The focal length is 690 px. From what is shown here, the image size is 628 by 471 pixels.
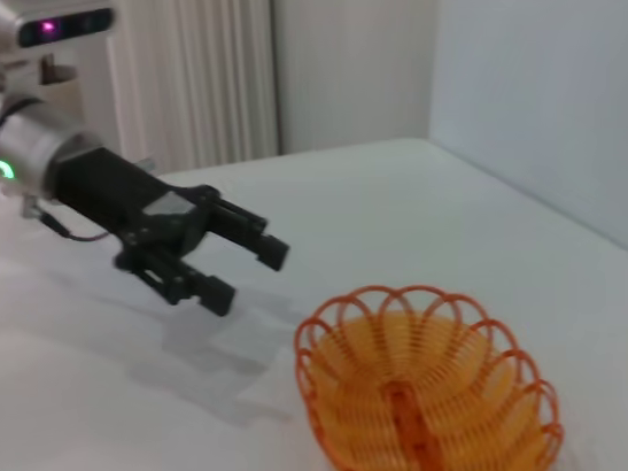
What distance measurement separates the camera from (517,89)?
0.681 m

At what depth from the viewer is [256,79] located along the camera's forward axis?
73.86 inches

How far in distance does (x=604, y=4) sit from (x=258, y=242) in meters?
0.350

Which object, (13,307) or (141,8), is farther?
(141,8)

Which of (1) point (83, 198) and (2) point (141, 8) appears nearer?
(1) point (83, 198)

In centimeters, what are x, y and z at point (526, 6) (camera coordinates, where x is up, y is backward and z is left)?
(21.2, -64.5, -19.6)

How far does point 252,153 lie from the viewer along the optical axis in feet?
6.554

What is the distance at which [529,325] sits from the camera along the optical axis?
0.482 meters

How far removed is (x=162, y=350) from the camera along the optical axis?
1.547 feet

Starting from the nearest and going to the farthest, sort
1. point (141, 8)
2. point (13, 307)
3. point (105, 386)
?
1. point (105, 386)
2. point (13, 307)
3. point (141, 8)

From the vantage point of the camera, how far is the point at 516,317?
0.492 m

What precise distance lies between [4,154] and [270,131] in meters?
1.596

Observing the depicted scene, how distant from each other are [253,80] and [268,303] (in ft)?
4.723

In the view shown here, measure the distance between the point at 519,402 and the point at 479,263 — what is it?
0.201 metres

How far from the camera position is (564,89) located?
61.8 centimetres

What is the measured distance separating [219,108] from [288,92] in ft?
0.701

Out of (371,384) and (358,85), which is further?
(358,85)

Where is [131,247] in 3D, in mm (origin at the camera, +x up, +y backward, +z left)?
(-6, -375, 98)

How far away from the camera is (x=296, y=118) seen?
1.784m

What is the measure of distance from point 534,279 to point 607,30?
20.9 centimetres

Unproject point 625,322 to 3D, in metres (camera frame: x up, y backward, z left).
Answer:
(-0.060, -0.482, -0.215)

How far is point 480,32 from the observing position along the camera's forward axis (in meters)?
0.721

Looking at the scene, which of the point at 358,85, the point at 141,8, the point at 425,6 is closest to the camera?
the point at 425,6
